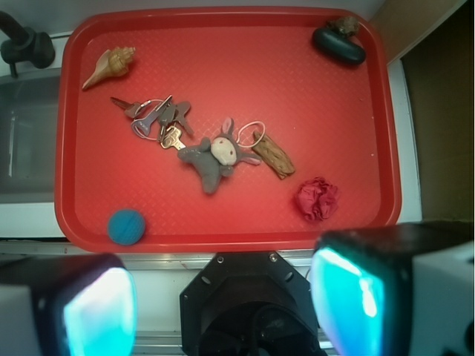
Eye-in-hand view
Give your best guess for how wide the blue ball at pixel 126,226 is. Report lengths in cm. Maybe 4.2 cm.
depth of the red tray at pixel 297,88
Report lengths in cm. Close to 31.4 cm.
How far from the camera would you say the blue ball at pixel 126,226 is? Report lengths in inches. Close to 10.8 in.
